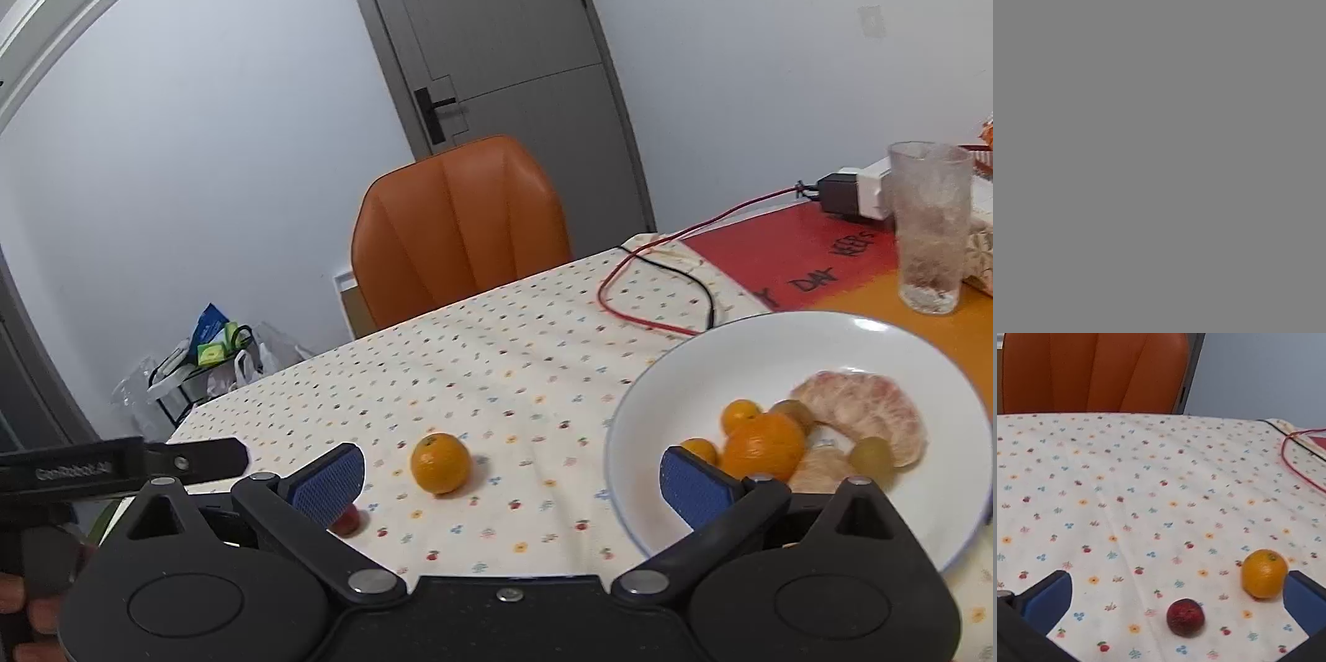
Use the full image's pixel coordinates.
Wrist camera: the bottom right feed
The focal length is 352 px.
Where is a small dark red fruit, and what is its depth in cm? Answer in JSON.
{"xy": [1185, 617], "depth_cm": 22.6}
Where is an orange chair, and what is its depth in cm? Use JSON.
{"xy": [1095, 348], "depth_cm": 88.6}
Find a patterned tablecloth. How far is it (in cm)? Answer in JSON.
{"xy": [1041, 483], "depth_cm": 32.8}
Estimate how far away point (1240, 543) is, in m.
0.33
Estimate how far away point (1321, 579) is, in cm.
30.8
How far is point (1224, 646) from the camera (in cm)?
23.1
